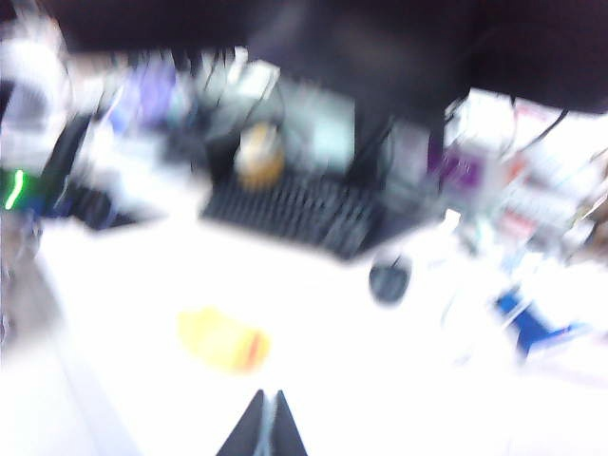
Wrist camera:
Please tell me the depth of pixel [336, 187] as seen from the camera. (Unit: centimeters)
81.9 centimeters.
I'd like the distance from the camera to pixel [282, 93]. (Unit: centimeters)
102.6 centimeters.
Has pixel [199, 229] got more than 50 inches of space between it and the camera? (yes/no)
No.
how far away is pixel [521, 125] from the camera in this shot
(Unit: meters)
0.719 meters.
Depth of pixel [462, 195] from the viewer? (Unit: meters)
0.733 meters.
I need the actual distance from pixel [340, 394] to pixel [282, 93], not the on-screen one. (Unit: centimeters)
73.1 centimeters.
